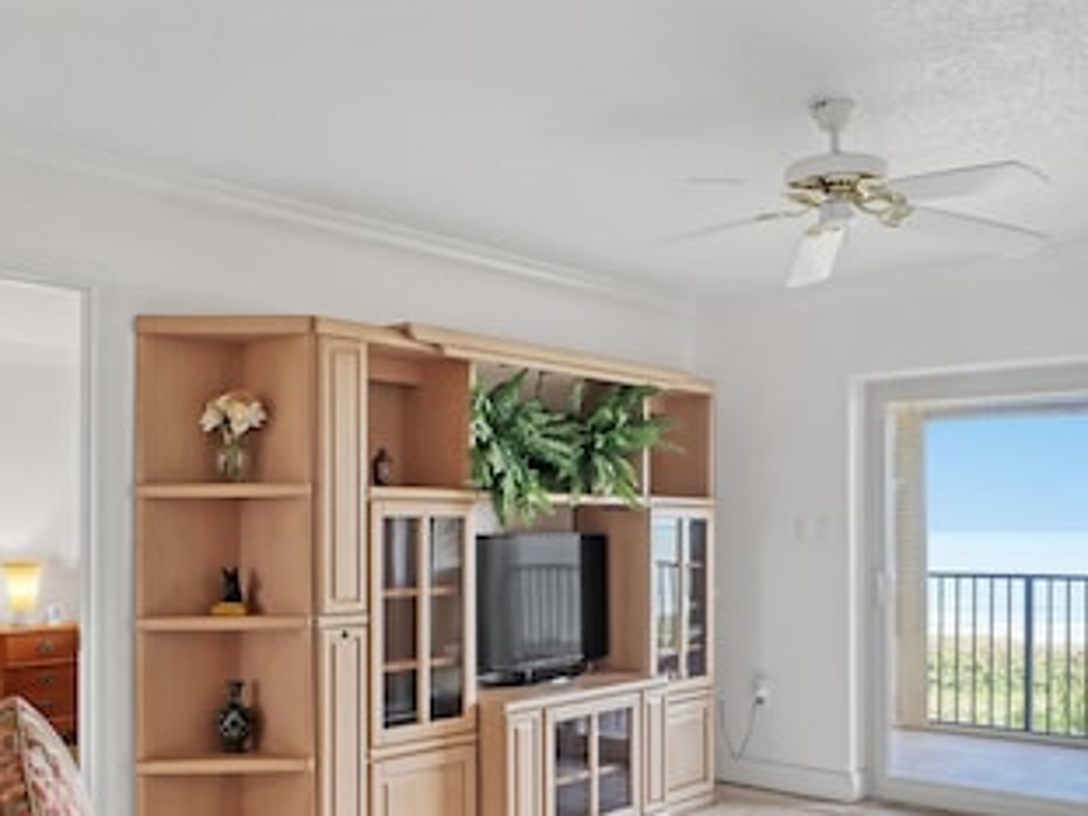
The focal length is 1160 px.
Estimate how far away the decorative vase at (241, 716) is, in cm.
394.9
